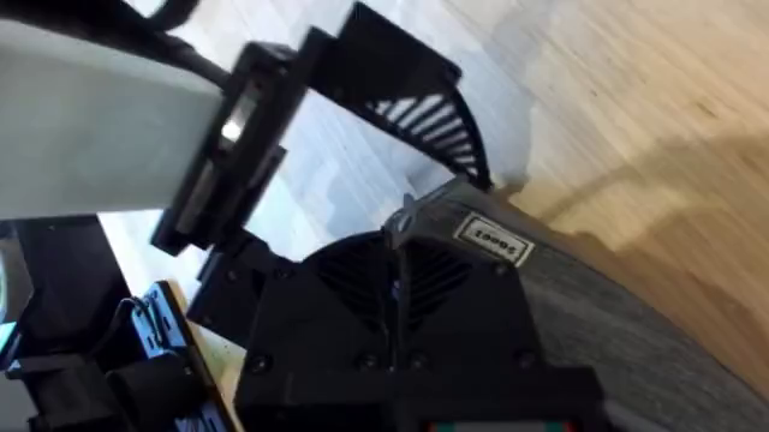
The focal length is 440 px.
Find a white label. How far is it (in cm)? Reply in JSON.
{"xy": [493, 238], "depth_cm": 21.9}
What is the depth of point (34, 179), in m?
0.132
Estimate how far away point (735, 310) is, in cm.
20.5
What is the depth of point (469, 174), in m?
0.224
